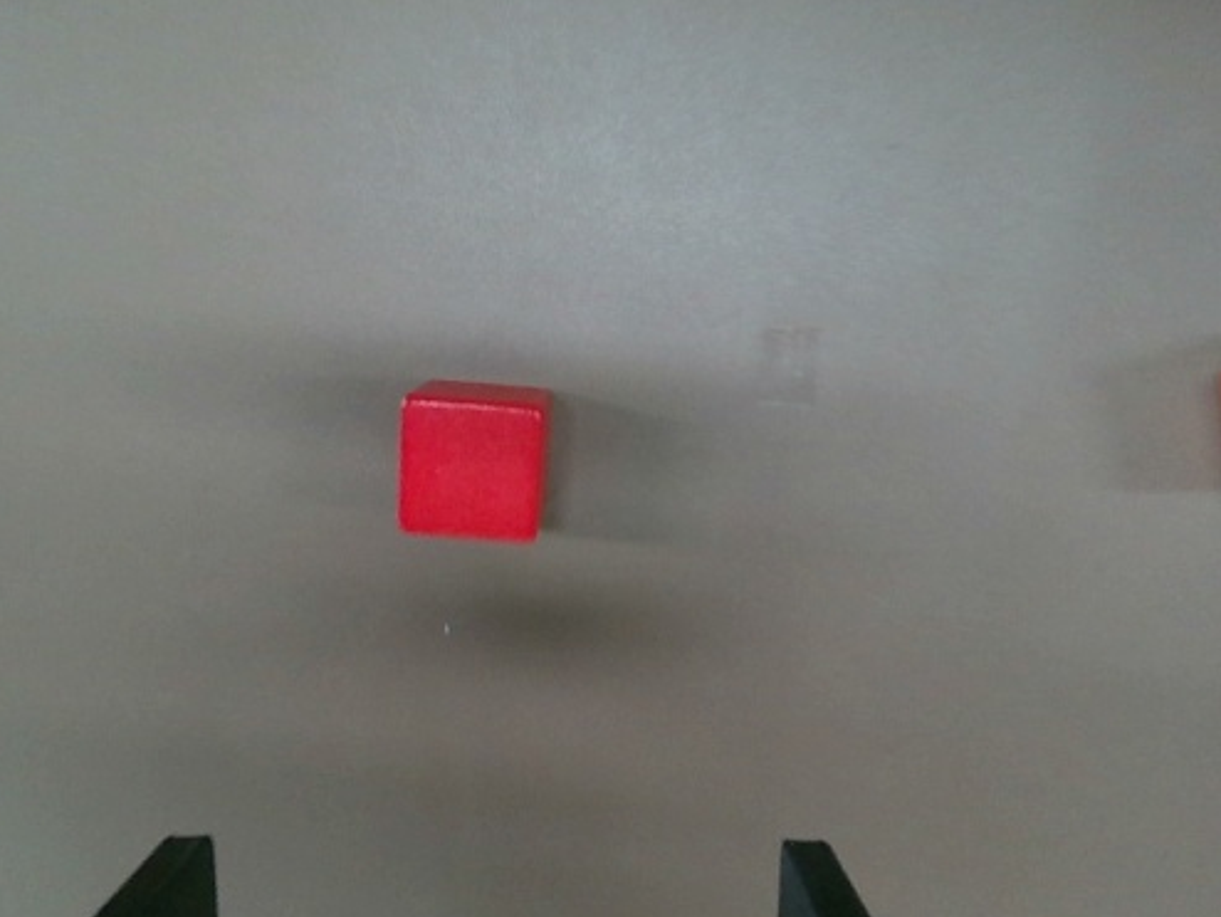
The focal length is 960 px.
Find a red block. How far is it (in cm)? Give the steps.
Pixel: (473, 438)
Opposite edges: (400, 455), (543, 465)
Apparent span = √((543 − 400)² + (465 − 455)²) = 143 px
Real span ≈ 5.1 cm
Distance = focal length × real span ÷ apparent span = 960 × 5.1 ÷ 143 = 34.2 cm
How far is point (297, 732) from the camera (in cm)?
41.4
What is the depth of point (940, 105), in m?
0.34
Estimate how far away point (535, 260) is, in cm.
36.3
